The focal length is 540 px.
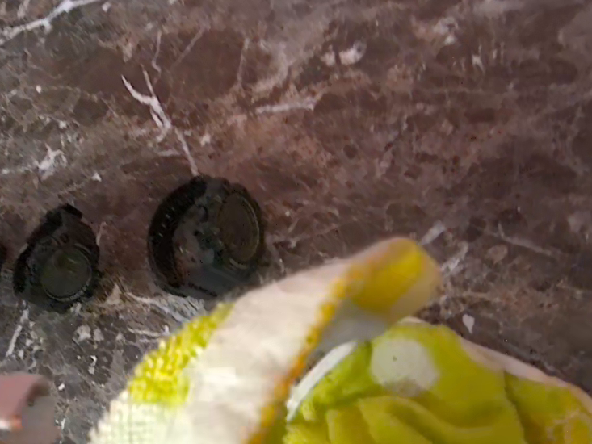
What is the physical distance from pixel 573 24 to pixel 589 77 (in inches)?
1.24

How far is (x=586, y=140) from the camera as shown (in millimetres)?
310

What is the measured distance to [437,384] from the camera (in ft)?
0.897

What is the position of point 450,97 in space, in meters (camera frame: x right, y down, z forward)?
(0.081, -0.064, 0.343)

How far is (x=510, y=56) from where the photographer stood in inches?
13.39

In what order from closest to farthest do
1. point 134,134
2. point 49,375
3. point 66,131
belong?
point 49,375 < point 134,134 < point 66,131

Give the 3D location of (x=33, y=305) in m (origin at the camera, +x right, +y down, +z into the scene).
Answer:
(-0.211, 0.062, 0.398)

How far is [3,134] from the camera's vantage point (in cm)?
48.3

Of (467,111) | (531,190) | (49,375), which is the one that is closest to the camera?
(531,190)

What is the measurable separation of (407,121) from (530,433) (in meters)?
0.169

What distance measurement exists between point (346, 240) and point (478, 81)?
0.353 ft

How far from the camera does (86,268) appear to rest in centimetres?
36.9

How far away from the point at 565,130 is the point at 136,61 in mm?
308

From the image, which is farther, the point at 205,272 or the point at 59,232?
the point at 59,232

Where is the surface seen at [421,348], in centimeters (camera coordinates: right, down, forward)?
(5.7, 5.9, 28.0)

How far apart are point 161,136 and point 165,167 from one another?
0.027 metres

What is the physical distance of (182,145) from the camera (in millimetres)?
401

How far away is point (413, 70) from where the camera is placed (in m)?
0.356

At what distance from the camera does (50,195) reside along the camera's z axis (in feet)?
1.417

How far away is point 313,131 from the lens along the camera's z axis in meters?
0.366

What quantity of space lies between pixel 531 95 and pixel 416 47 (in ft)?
0.234

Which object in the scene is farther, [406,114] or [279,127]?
[279,127]

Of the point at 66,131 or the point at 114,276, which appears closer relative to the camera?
the point at 114,276
